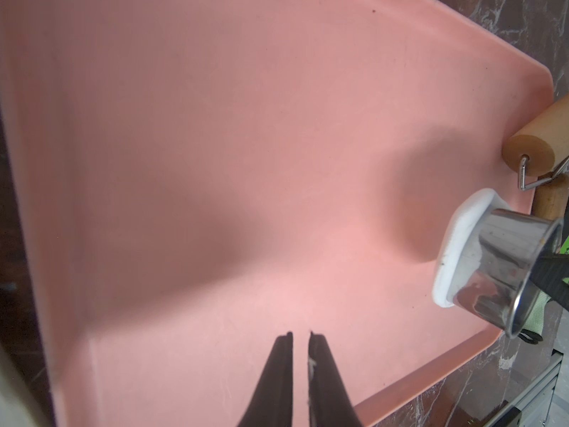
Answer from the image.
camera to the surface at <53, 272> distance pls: 86 mm
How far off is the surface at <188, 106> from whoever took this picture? 99 mm
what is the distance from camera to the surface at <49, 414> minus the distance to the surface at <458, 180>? -93 mm
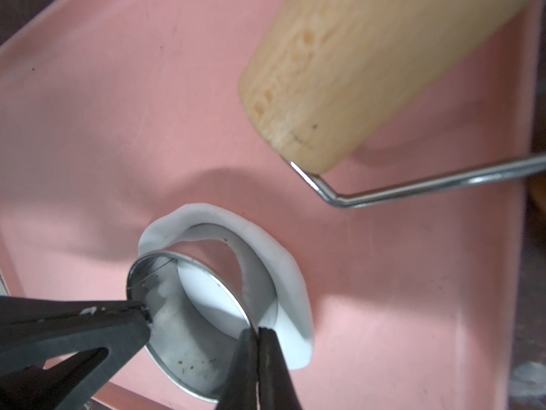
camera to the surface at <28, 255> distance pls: 208 mm
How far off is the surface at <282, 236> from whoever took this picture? 109 mm
